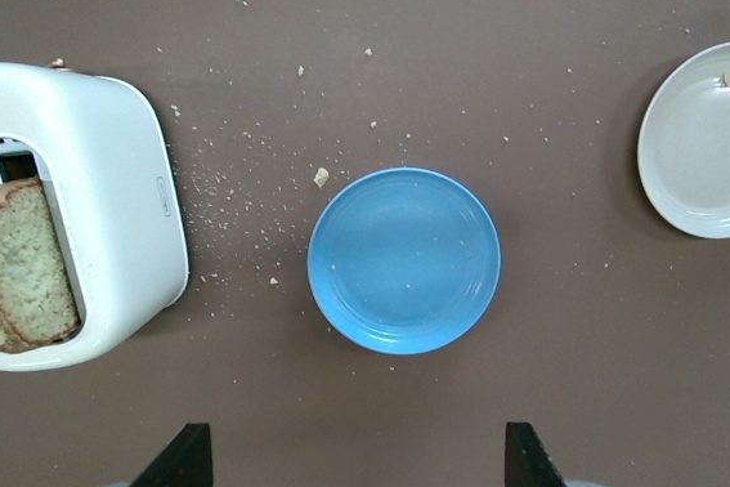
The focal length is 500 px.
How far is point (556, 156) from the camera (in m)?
0.52
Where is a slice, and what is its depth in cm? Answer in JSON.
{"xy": [25, 304], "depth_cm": 31.8}
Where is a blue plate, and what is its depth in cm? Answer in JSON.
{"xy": [403, 253], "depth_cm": 52.9}
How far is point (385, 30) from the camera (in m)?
0.48
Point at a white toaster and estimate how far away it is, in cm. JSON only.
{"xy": [85, 130], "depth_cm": 35.5}
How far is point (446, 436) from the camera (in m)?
0.59
